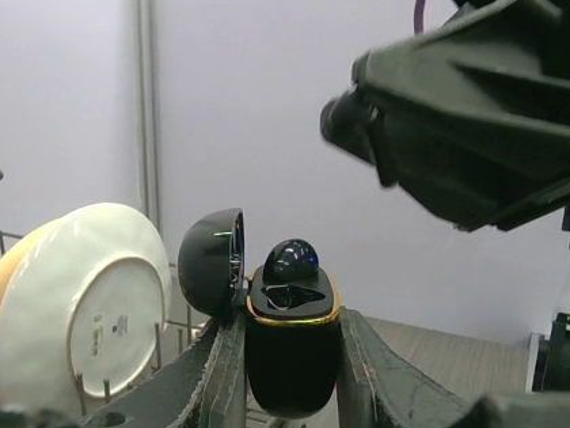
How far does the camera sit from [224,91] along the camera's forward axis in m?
0.954

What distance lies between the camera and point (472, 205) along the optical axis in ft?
0.636

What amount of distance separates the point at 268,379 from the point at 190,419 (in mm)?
65

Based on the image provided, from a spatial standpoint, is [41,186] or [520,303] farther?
[41,186]

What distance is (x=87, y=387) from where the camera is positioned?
0.437m

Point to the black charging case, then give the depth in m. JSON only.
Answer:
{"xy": [295, 367], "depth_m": 0.132}

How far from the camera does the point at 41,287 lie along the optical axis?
40.2 cm

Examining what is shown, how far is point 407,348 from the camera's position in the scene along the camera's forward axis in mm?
750

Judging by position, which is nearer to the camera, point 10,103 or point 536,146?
point 536,146

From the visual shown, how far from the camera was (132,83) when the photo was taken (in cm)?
100.2

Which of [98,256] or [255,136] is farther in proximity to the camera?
[255,136]

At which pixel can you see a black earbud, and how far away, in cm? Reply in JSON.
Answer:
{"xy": [291, 260], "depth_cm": 14.0}

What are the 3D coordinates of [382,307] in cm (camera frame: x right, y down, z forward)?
(16.3, 15.7, 88.0)

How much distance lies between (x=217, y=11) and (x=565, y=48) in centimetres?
82.2

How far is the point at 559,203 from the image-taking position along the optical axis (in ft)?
0.621

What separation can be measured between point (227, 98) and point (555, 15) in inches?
31.42

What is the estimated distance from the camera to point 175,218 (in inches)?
41.50

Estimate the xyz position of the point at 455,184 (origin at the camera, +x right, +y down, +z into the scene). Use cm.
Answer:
(5.9, -1.0, 18.3)

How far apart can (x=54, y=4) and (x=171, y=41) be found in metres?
0.205
